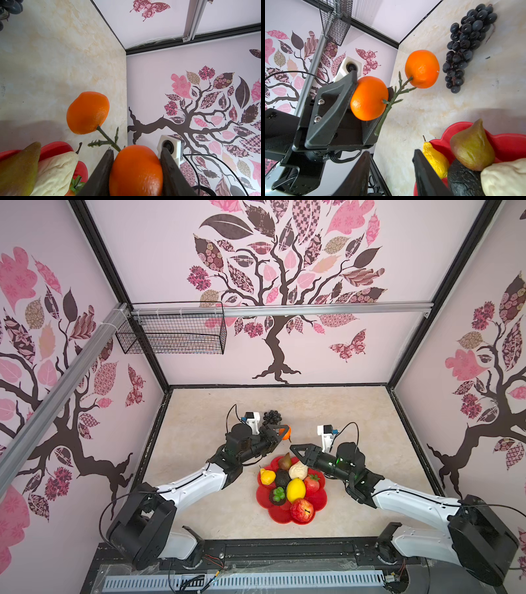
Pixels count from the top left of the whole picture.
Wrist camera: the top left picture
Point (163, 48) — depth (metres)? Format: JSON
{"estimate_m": 0.720}

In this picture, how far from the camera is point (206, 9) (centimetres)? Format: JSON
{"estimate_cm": 48.4}

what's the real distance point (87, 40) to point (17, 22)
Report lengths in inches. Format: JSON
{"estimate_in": 7.6}

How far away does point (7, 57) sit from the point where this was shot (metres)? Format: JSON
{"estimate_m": 0.182}

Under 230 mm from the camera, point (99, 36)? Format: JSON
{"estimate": false}

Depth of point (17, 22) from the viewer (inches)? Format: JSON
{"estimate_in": 7.7}

